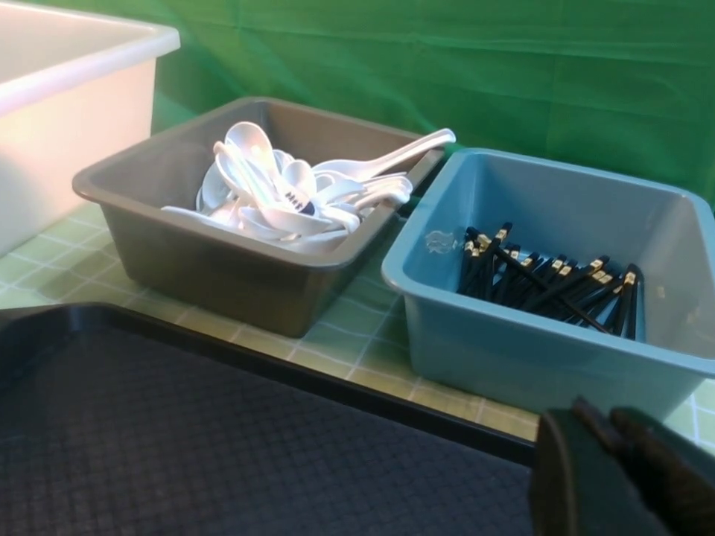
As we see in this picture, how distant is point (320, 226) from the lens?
46.2 cm

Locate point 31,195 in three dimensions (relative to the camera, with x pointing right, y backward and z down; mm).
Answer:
(-259, -530, -58)

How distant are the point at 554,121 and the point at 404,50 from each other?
0.138m

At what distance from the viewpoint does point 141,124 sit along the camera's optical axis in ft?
2.115

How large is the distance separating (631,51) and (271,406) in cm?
36.6

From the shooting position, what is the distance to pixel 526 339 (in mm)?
397

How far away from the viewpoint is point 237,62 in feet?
2.053

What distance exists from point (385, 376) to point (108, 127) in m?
0.343

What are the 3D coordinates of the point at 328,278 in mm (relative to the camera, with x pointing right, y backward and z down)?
(-19, -444, 7)

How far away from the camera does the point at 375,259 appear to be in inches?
22.58

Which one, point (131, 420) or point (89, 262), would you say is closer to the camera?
point (131, 420)

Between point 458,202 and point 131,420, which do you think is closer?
point 131,420

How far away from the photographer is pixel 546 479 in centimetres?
11.4

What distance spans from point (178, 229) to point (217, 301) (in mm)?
72

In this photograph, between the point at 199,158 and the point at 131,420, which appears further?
the point at 199,158

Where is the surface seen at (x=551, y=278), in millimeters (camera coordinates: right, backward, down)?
(147, -518, 8)

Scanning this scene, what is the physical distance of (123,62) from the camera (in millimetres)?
549

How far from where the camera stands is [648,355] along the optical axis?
36.9cm

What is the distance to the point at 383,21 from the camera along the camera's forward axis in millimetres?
561

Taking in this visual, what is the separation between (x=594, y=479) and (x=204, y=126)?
52.5cm

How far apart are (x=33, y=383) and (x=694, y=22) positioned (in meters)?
0.498
